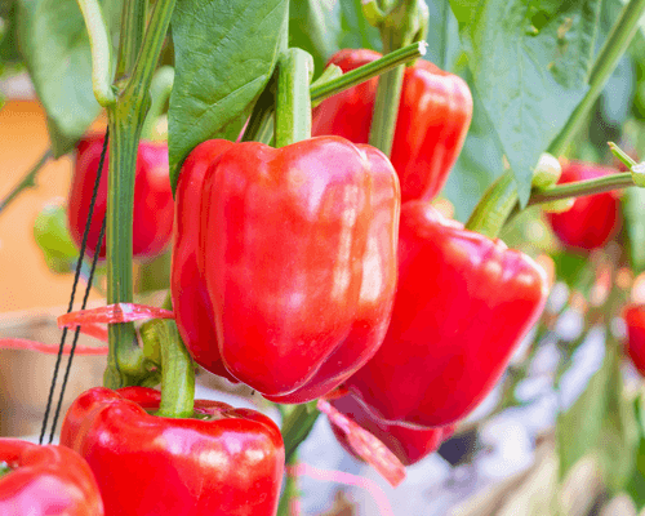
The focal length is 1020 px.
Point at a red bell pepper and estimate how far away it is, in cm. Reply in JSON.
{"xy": [298, 261], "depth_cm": 36.2}
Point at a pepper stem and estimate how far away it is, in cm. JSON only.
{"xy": [293, 97], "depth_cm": 37.5}
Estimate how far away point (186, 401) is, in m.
0.380
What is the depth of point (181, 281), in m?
0.387
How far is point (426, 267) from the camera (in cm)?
46.6
